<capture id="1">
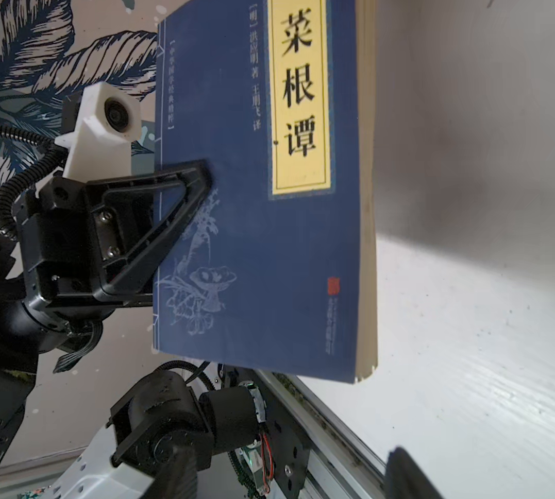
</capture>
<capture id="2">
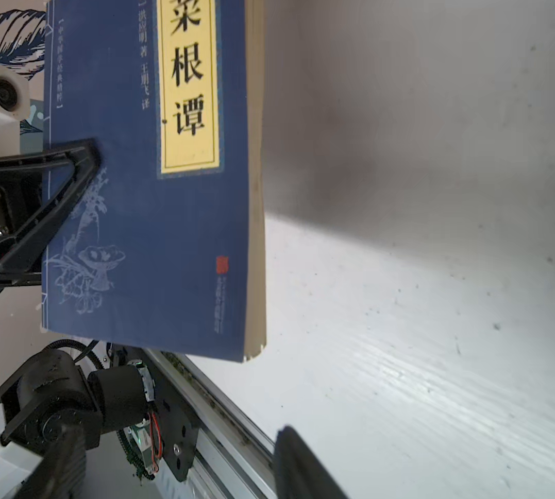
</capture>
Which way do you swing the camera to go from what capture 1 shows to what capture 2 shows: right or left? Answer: Right
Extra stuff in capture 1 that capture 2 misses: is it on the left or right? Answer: Left
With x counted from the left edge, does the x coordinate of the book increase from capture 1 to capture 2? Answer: No
